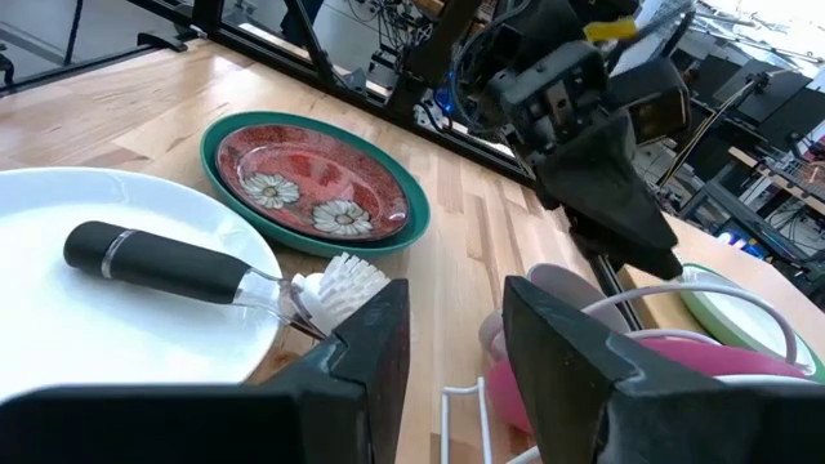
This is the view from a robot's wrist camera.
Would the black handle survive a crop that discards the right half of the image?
Yes
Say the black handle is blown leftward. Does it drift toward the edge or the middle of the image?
The edge
